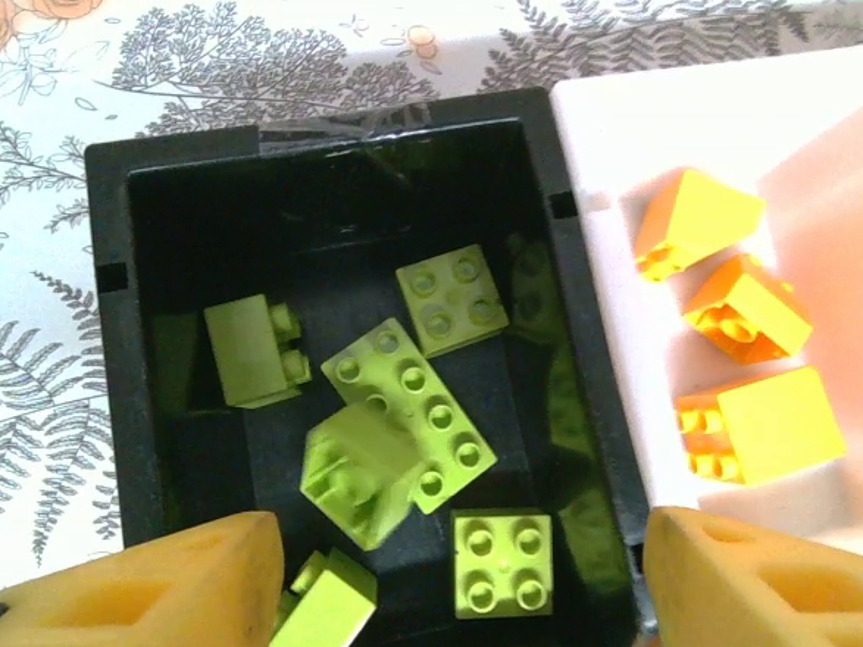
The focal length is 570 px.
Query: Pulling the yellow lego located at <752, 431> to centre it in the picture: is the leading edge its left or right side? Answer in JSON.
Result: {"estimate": "left"}
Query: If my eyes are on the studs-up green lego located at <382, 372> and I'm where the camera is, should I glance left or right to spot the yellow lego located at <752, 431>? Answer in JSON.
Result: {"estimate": "right"}
